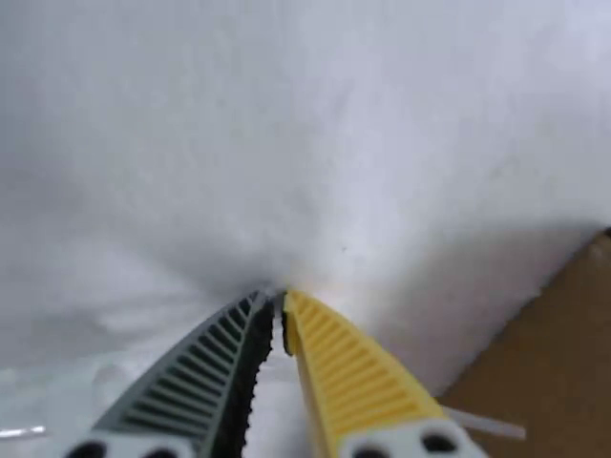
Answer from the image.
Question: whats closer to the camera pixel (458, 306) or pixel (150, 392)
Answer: pixel (150, 392)

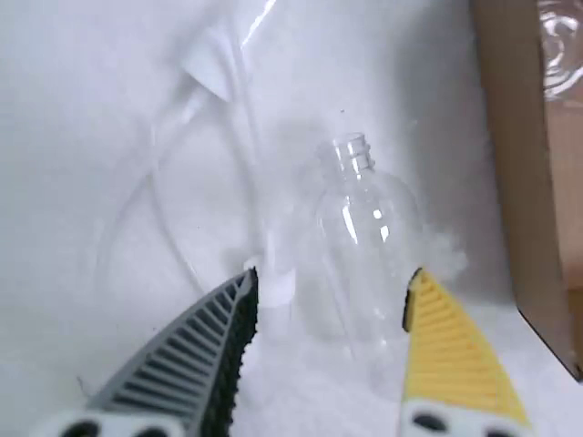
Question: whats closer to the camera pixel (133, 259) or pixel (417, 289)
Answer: pixel (417, 289)

